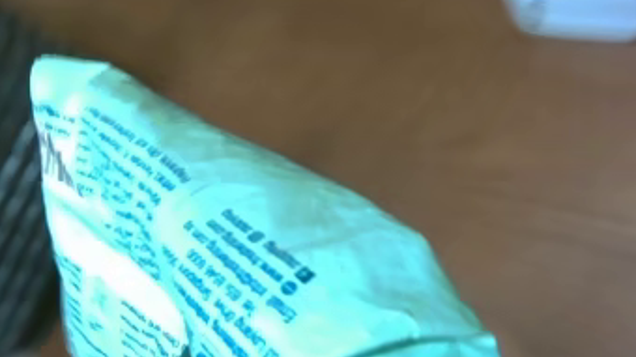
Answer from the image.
depth of pixel 462,339: 7.1 cm.
pixel 358,290 distance from viewpoint: 7.2 cm.
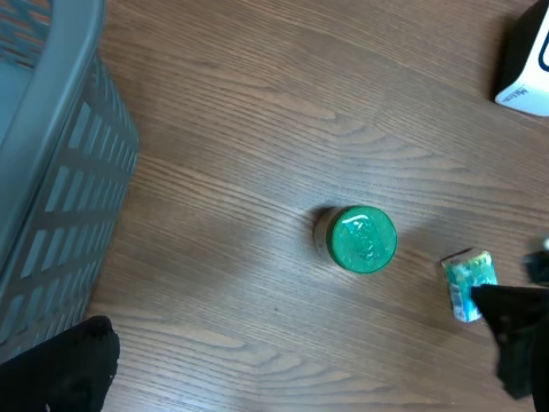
depth of pixel 374,30: 44.6 cm.
pixel 536,56 distance from viewpoint: 39.3 cm.
